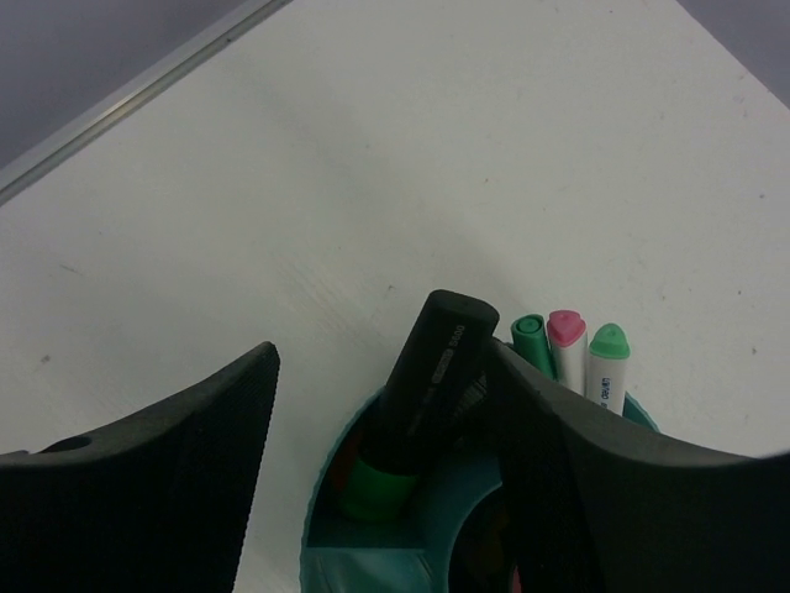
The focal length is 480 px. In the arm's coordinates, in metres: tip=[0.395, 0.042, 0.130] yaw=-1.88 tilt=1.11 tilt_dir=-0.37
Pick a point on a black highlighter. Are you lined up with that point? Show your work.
Black highlighter: at (435, 361)
Going straight down, the gripper lands at: (356, 401)
Offset right in the image ≈ 0.021 m
Offset up in the image ≈ 0.008 m
Image right, in the arm's axes = (cos(yaw), sin(yaw)) = (cos(-1.88), sin(-1.88)) = (-0.304, -0.953)
Image up, in the arm's axes = (-sin(yaw), cos(yaw)) = (0.953, -0.304)
Move = offset right × image right + offset up × image up = 0.021 × (-0.304, -0.953) + 0.008 × (0.953, -0.304) = (0.001, -0.022) m
Target = tip + move = (0.395, 0.042) + (0.001, -0.022) = (0.396, 0.020) m
Distance to move = √(0.001² + (-0.022)²) = 0.022 m
Lined up (within 0.02 m)? 0.022 ≥ 0.02, so no
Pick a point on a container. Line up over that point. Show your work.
Container: at (324, 494)
Going straight down, the gripper lands at: (356, 401)
Offset right in the image ≈ -0.014 m
Offset up in the image ≈ -0.037 m
Image right, in the arm's axes = (cos(yaw), sin(yaw)) = (cos(-1.88), sin(-1.88)) = (-0.304, -0.953)
Image up, in the arm's axes = (-sin(yaw), cos(yaw)) = (0.953, -0.304)
Move = offset right × image right + offset up × image up = -0.014 × (-0.304, -0.953) + (-0.037) × (0.953, -0.304) = (-0.031, 0.025) m
Target = tip + move = (0.395, 0.042) + (-0.031, 0.025) = (0.364, 0.067) m
Distance to move = √((-0.031)² + 0.025²) = 0.040 m
Lined up already (within 0.02 m)? 0.040 ≥ 0.02, so no
